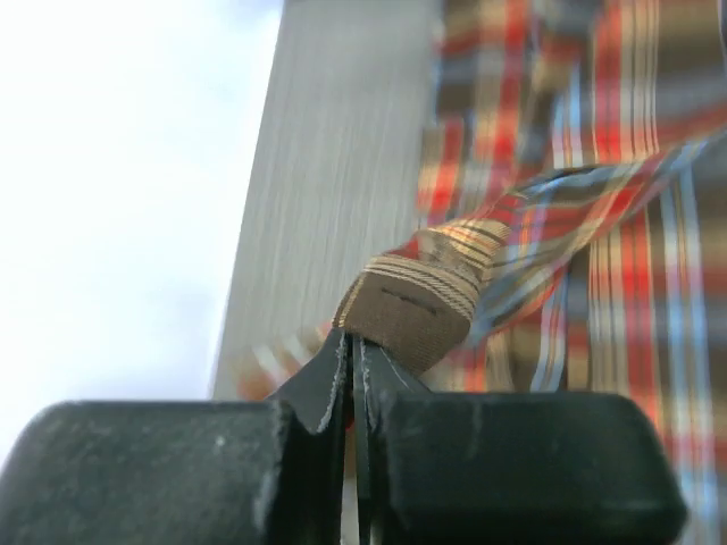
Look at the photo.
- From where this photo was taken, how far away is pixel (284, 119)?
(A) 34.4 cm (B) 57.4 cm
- (B) 57.4 cm
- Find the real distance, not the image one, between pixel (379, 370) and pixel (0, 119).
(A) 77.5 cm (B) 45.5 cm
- (B) 45.5 cm
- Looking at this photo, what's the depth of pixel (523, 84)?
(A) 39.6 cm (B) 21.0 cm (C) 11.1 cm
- (A) 39.6 cm
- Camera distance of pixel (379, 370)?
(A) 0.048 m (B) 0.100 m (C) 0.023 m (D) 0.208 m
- (B) 0.100 m
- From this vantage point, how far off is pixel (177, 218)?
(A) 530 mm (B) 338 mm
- (A) 530 mm
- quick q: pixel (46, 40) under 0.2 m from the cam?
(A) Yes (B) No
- (B) No
